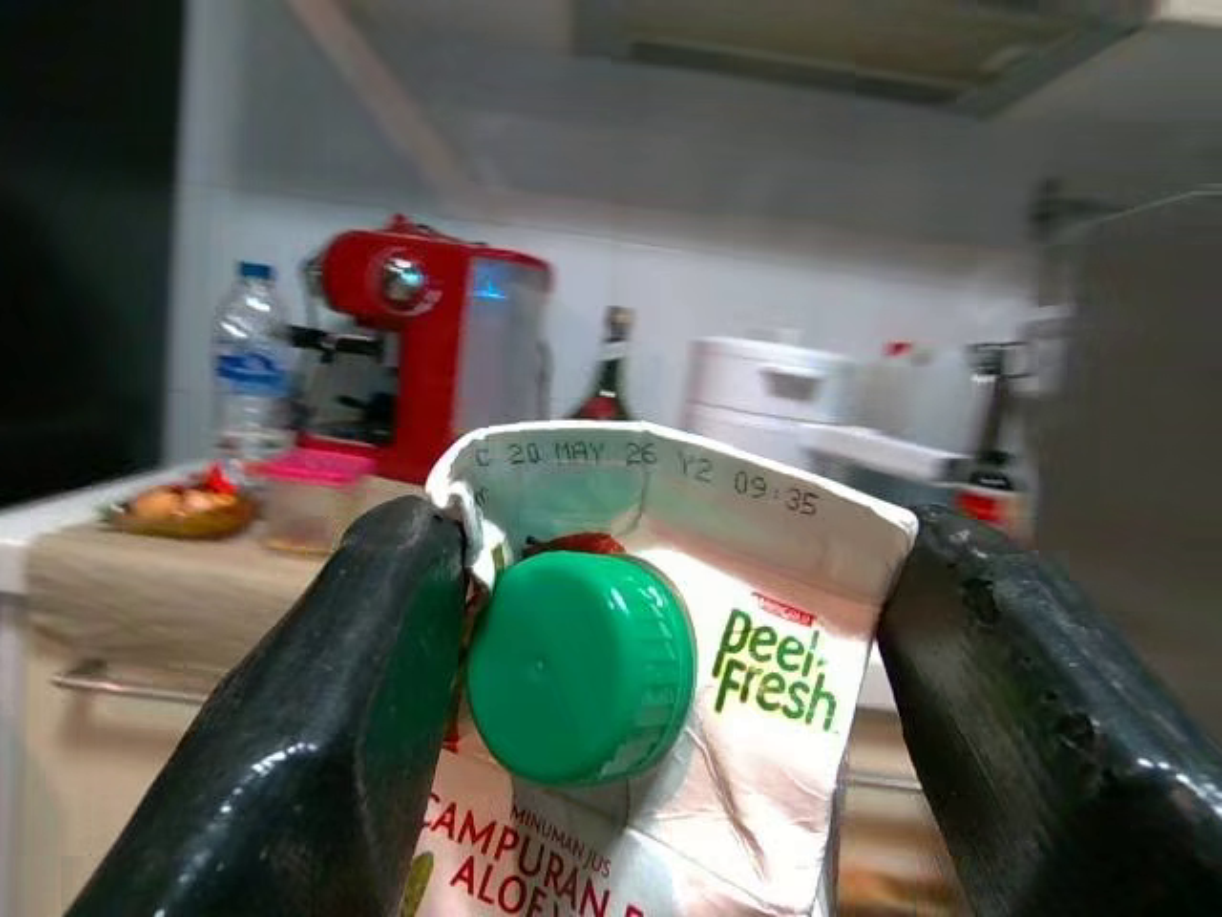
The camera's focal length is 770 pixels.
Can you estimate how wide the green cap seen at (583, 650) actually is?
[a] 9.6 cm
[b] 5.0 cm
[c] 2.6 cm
[c] 2.6 cm

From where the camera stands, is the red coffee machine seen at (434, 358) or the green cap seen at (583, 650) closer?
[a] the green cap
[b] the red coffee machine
[a] the green cap

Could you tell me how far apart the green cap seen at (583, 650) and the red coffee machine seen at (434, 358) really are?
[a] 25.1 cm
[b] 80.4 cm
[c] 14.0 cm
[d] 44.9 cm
[b] 80.4 cm

